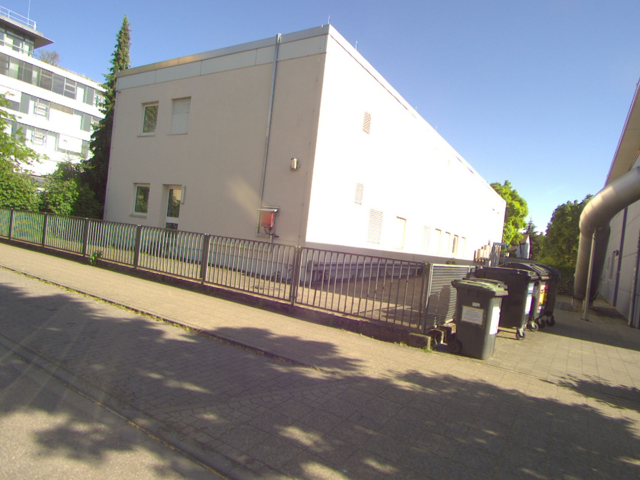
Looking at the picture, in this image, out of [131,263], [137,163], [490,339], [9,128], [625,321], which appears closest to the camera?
[490,339]

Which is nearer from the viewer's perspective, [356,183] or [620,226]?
[356,183]

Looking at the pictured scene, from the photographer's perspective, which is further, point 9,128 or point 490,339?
point 9,128

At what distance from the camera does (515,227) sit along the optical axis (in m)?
59.2

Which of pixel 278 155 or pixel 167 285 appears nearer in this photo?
pixel 167 285

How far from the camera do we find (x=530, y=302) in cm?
768

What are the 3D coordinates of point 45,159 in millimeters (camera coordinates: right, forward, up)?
(-27556, 41295, 7808)

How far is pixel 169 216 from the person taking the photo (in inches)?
726

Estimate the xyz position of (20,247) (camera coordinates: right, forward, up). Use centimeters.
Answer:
(-999, 1364, -23)

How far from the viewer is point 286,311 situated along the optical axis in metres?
7.25

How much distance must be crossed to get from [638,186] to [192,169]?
15.3 m

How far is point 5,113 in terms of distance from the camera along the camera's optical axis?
4050 centimetres

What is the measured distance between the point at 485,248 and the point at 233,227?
2830cm

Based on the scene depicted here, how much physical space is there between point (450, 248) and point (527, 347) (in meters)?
21.8

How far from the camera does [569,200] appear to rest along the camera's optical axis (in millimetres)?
36283

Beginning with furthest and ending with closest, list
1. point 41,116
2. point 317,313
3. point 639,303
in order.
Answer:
point 41,116 → point 639,303 → point 317,313

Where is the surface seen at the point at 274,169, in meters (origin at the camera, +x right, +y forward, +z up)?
(-1.63, 14.26, 2.42)

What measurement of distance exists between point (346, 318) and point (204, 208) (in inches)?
438

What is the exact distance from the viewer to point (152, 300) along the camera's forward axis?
24.0 ft

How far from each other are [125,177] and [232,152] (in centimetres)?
711

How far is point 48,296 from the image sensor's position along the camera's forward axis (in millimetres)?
7070

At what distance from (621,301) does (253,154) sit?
15459 millimetres

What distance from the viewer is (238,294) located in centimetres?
798
